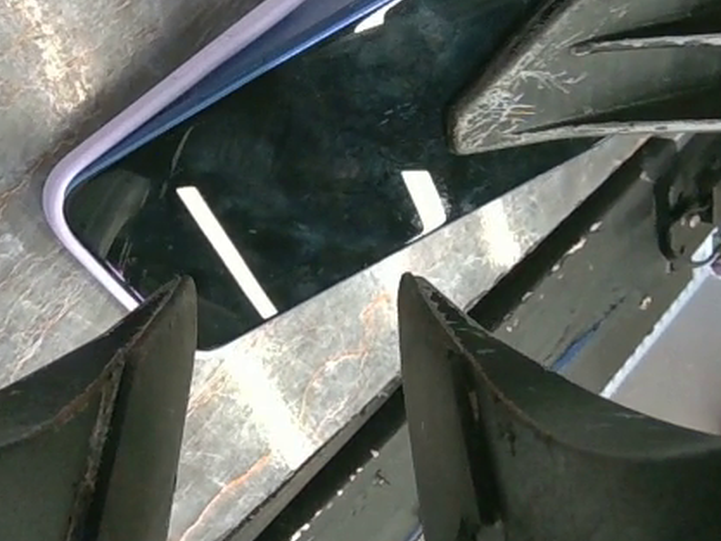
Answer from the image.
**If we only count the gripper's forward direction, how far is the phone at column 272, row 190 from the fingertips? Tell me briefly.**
The phone at column 272, row 190: 1.6 inches.

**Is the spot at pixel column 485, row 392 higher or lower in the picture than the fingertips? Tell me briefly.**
The spot at pixel column 485, row 392 is lower in the picture.

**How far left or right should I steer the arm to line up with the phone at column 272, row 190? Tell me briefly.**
Estimate: 0.3 inches left.

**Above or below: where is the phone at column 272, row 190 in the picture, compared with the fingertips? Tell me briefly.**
In the picture, the phone at column 272, row 190 is above the fingertips.

